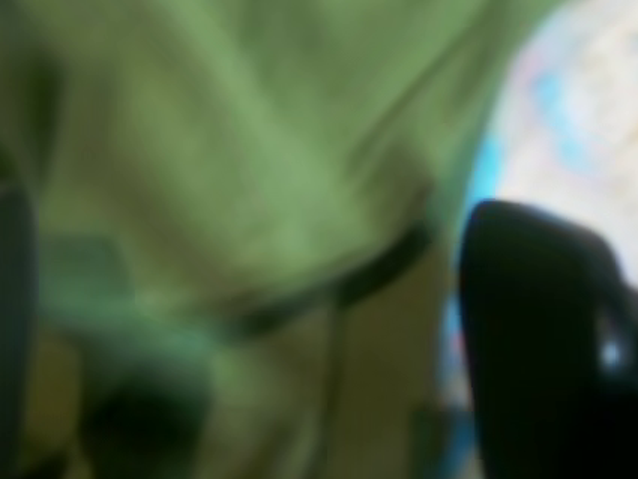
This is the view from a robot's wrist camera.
(1) how far away is the spot at pixel 204,269 from the camera in this shot
Measure in cm. Round it. Just the number.
Solution: 15
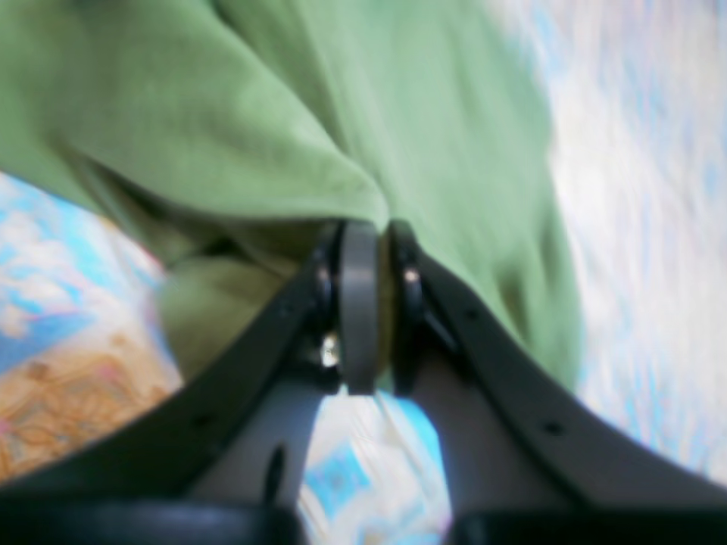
(2) how far away is the spot at pixel 411,510 from the camera in this shot
Measure in cm. Round it. Just the number.
Solution: 22
